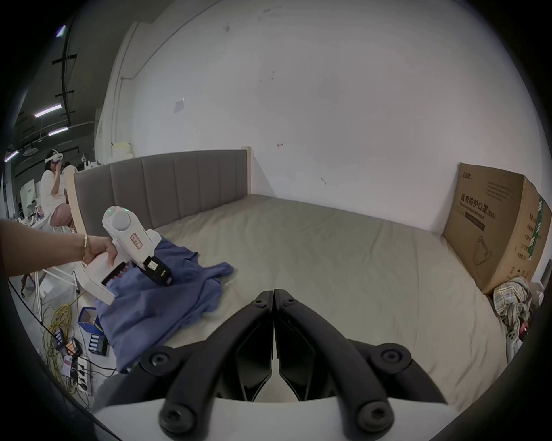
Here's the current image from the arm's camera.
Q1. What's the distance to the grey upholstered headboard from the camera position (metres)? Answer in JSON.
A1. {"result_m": 0.662}

